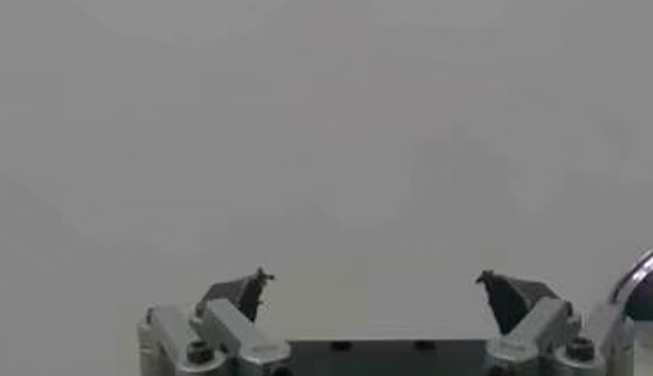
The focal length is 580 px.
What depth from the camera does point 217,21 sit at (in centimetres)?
62.5

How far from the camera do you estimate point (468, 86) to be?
656mm

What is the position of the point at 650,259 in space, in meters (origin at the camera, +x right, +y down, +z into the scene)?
(0.269, 0.059, 0.470)

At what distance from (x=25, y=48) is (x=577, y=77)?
622mm

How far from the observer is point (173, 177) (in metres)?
0.605

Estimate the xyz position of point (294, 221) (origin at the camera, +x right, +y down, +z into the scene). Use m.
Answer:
(-0.034, 0.034, 0.614)

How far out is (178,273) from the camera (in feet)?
1.959

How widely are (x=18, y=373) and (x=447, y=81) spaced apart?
0.538 metres

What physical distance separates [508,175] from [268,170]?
0.271 m

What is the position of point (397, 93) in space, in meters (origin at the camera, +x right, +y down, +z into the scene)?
(0.080, -0.107, 0.643)

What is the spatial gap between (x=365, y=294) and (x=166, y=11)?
37.2 centimetres

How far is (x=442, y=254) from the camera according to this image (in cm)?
62.7

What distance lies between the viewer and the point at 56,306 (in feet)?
1.910

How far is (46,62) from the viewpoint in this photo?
59.9 centimetres

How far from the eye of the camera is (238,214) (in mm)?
609

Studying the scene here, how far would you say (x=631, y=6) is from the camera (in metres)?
0.694

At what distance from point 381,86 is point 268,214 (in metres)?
0.190

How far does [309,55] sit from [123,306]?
0.328 meters
